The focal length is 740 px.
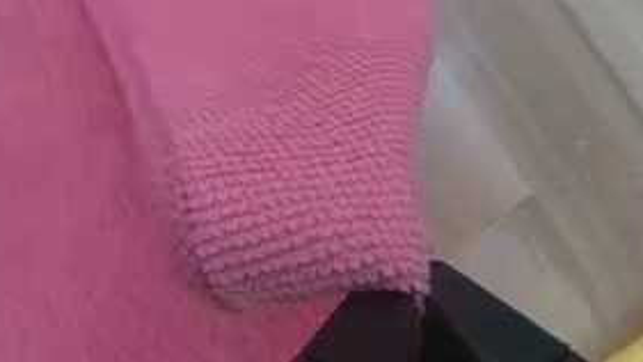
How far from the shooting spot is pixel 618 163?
183mm

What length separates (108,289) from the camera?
6.40 inches

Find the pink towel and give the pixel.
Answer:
(316, 237)

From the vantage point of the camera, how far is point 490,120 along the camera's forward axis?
7.20 inches

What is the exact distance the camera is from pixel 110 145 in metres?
0.166

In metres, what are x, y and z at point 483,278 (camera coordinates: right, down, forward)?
(0.039, 0.023, 0.180)

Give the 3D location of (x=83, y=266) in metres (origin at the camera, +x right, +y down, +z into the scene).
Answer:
(-0.051, 0.018, 0.163)

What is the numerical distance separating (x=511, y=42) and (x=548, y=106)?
0.018m

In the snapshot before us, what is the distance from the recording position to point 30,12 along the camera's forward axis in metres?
0.169

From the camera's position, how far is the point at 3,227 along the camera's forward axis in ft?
0.536

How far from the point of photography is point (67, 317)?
162 mm

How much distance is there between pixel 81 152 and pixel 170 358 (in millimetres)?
49

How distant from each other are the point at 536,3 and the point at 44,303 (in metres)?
0.136

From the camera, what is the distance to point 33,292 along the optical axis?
16.2 centimetres
